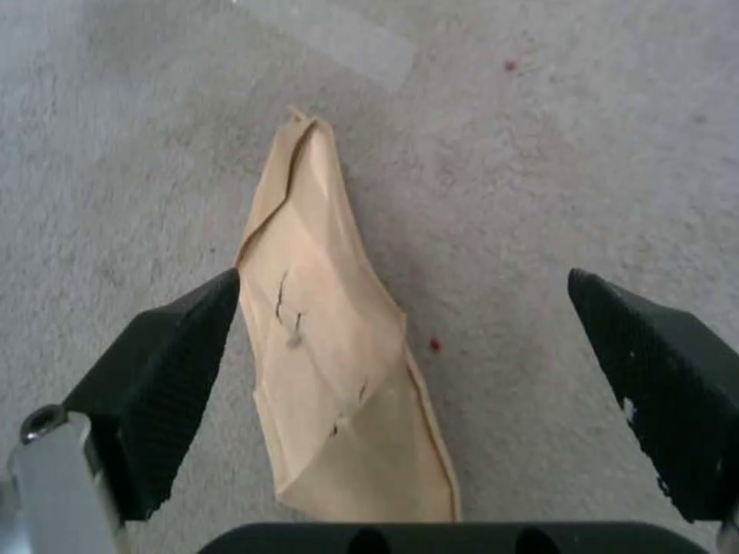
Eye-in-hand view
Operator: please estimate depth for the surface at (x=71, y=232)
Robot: It's roughly 26.5 centimetres from the lens.
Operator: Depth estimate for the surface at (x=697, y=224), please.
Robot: I'd say 24.0 centimetres.
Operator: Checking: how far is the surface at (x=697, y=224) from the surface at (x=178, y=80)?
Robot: Roughly 38.9 centimetres.
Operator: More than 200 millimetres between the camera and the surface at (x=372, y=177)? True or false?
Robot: True.
